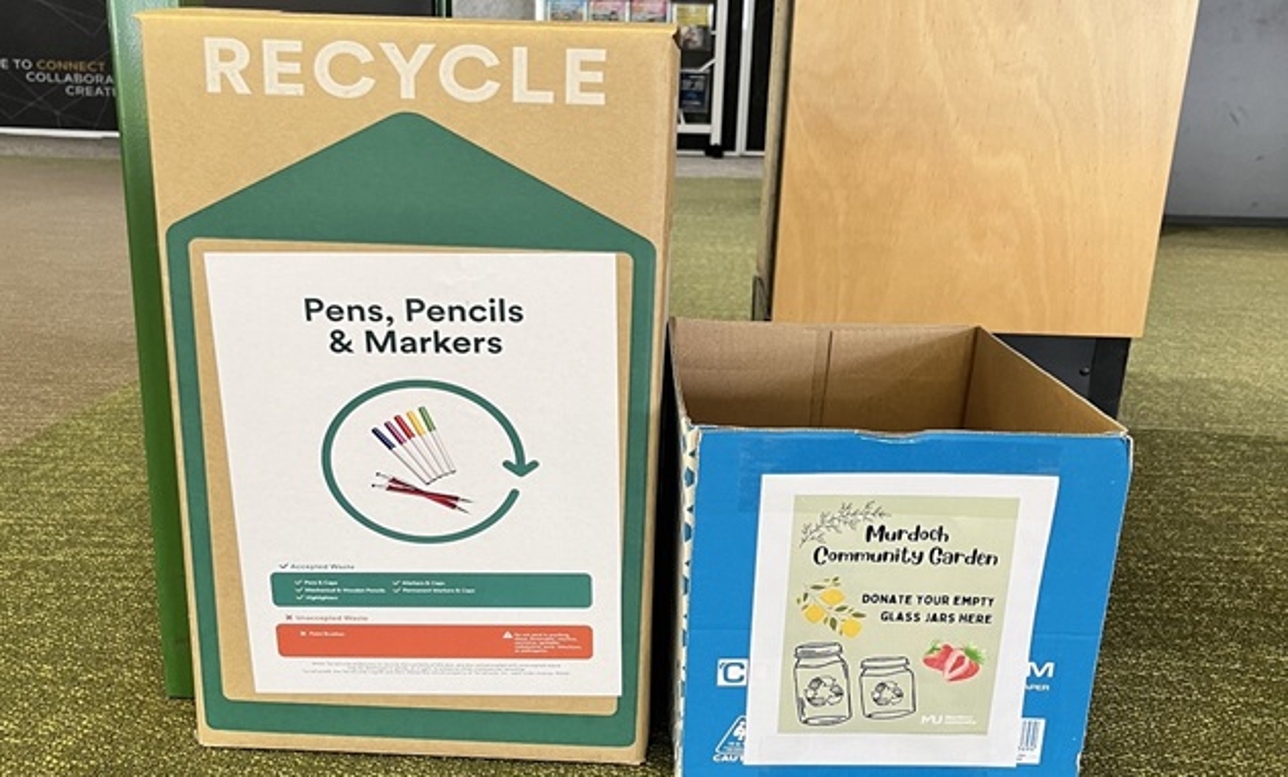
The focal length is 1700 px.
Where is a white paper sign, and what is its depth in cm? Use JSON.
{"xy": [422, 469], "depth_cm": 127.0}
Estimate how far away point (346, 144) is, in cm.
119.0
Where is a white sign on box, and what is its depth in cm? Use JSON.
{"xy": [892, 616], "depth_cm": 125.1}
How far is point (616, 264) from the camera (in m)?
1.22
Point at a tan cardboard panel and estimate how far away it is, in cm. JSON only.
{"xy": [485, 125], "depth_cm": 118.5}
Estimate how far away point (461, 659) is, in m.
1.32
